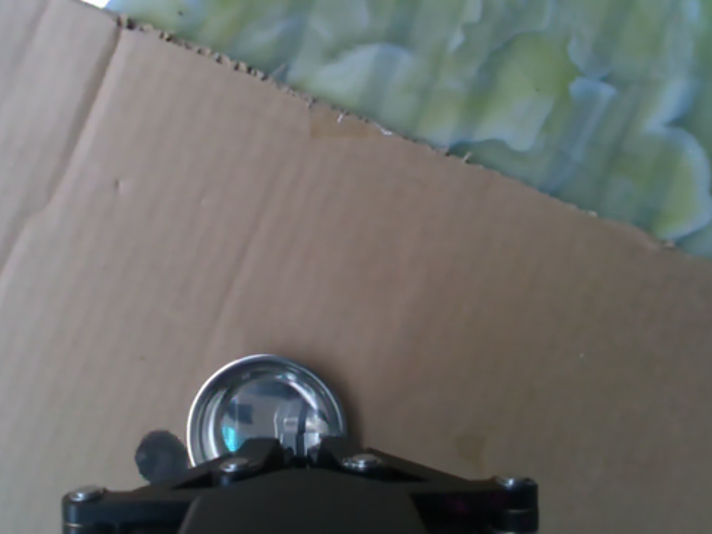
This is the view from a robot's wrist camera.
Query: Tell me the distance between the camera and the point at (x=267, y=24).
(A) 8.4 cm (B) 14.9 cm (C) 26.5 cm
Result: C
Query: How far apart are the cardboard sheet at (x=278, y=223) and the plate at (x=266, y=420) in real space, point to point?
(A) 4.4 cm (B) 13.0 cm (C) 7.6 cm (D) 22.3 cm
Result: C
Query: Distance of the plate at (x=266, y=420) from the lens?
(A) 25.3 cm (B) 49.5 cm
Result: A
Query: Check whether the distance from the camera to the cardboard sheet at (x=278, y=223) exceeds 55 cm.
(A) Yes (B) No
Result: B
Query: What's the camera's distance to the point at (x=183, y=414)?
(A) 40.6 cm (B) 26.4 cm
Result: B
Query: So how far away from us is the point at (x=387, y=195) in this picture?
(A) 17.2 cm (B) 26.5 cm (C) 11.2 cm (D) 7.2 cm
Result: B
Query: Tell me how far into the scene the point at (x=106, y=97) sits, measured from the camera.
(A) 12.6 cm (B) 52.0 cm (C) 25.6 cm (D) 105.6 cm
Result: C
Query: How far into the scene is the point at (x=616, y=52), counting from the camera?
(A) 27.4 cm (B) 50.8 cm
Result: A
